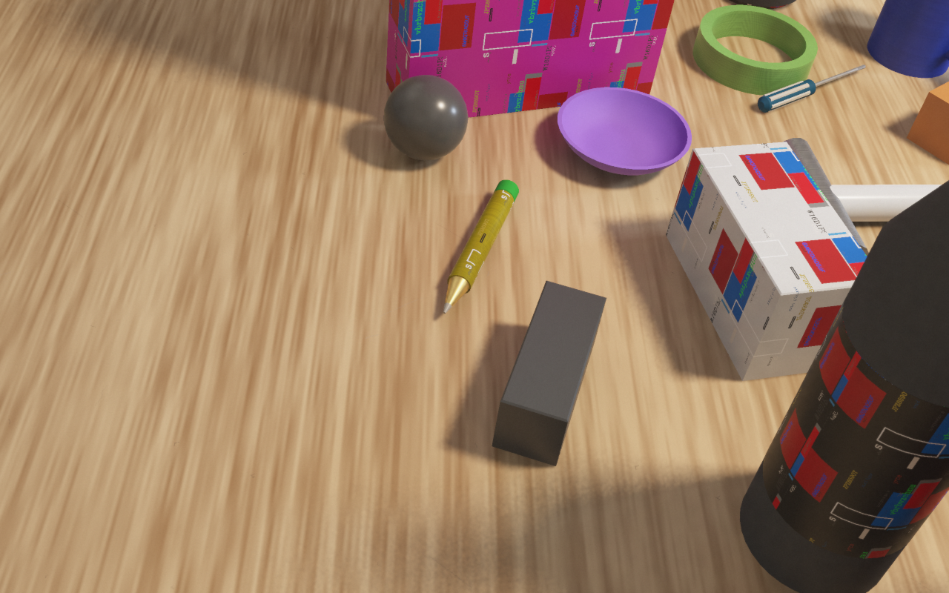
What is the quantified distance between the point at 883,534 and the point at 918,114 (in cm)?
42.0

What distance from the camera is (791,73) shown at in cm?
79.4

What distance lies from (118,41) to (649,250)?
0.425 metres

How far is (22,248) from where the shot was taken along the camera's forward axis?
0.611 meters

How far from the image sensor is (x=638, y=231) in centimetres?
67.7

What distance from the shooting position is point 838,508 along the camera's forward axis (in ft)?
1.485

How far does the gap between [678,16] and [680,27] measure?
1.8 centimetres

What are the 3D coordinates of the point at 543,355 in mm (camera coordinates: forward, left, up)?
(539, -36, -31)

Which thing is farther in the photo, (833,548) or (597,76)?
(597,76)

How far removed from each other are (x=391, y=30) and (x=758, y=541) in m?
0.428

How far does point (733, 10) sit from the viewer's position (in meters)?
0.844

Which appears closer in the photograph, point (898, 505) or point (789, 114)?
point (898, 505)

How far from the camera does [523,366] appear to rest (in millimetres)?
533

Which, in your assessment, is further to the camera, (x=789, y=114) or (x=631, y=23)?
(x=789, y=114)

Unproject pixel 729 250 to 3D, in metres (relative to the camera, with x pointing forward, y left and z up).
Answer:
(0.592, -0.147, 0.027)

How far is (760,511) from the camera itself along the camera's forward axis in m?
0.500

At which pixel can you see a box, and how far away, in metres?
(763, 254), 0.563 metres

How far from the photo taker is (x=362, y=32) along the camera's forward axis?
31.93 inches
